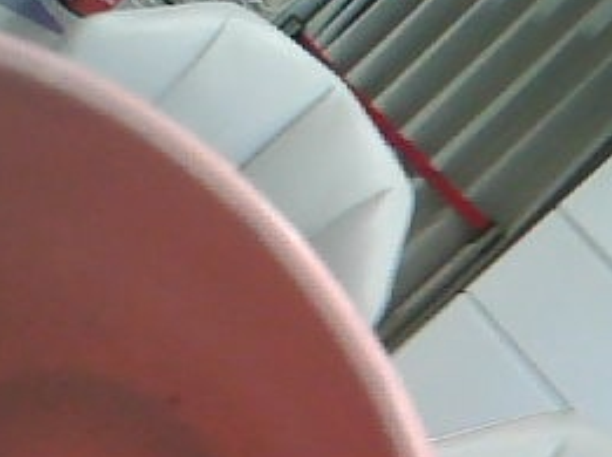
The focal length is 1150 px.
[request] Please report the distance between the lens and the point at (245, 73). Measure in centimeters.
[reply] 146.9 centimeters
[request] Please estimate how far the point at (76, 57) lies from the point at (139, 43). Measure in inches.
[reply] 3.1 inches
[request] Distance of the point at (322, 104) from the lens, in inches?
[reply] 59.4 inches
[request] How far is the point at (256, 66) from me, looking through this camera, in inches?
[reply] 58.0 inches
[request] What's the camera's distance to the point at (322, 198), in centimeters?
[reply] 144.8 centimeters
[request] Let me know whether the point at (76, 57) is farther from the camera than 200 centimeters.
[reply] No
